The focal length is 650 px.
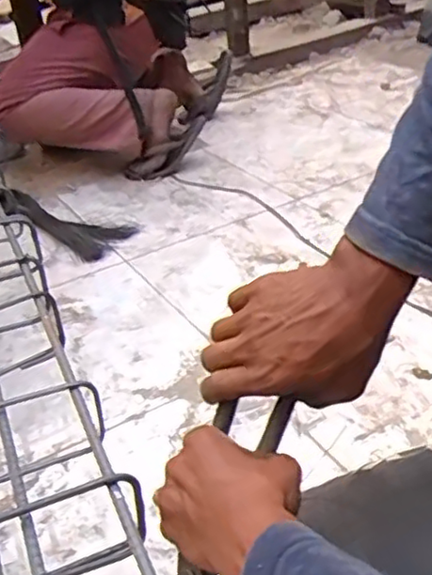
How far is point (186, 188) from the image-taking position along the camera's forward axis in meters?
1.504

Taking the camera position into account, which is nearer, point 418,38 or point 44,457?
point 44,457

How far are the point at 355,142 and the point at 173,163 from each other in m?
0.468

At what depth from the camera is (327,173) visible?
150.6cm

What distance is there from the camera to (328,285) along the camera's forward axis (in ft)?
1.344

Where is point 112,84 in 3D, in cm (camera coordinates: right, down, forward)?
(-25.0, -48.9, 160.7)

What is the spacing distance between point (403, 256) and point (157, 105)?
1221 mm

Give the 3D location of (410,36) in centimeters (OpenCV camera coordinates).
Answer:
(67.2, -86.8, 237.5)

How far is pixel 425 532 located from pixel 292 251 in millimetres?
796

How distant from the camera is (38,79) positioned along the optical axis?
1485mm

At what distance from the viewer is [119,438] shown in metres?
0.850

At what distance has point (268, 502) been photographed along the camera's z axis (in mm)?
378

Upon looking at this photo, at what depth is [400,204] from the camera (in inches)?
15.21

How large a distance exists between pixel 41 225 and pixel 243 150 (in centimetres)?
59.1

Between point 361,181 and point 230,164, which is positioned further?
point 230,164

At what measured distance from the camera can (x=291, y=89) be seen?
2.046 m

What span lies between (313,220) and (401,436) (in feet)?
1.977

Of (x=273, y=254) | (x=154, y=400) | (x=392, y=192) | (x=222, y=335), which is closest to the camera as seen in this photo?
(x=392, y=192)

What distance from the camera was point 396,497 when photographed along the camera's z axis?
0.480 m

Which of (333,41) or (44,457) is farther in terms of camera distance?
(333,41)

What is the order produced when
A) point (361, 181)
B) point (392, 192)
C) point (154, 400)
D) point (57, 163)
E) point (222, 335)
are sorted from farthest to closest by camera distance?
1. point (57, 163)
2. point (361, 181)
3. point (154, 400)
4. point (222, 335)
5. point (392, 192)

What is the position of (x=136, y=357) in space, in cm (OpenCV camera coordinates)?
(-12.3, 10.7, 99.2)

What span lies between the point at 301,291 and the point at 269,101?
5.413 feet
